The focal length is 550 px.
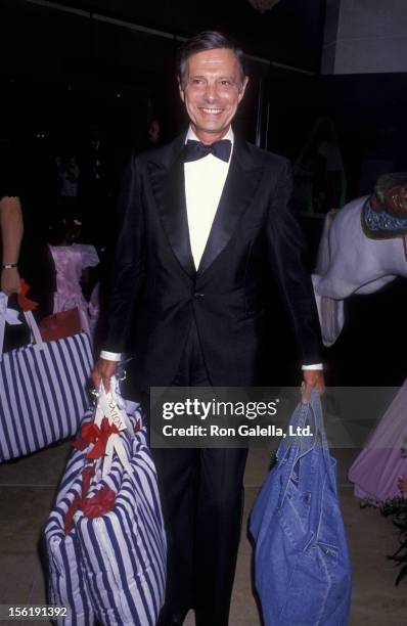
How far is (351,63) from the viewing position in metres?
4.39

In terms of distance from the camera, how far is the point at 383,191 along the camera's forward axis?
2371mm

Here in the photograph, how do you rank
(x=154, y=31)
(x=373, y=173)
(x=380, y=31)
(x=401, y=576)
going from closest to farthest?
(x=401, y=576) → (x=373, y=173) → (x=380, y=31) → (x=154, y=31)

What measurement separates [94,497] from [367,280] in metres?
1.73

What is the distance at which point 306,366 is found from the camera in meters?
1.68

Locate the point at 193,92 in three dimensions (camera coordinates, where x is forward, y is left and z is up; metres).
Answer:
(1.51, 0.03, 0.61)

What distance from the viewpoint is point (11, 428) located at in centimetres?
227

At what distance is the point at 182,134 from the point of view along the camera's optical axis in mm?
1631

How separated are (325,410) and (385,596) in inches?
55.8

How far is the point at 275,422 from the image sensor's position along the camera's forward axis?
328 centimetres

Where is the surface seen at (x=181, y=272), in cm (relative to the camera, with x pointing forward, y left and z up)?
(155, 6, 11)

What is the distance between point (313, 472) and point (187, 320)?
59cm

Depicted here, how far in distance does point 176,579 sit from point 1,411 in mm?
962

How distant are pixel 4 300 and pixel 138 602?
1293 mm

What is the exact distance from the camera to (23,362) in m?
2.25

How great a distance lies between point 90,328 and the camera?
3393 millimetres

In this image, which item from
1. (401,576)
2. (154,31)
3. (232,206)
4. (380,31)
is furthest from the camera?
(154,31)

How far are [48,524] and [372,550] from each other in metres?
1.42

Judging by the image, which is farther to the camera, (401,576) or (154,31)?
(154,31)

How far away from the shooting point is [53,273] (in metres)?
2.77

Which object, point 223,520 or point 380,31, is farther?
point 380,31

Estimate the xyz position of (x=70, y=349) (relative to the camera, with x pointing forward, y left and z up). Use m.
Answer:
(2.37, 0.58, -0.16)

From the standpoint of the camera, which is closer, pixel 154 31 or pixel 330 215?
pixel 330 215
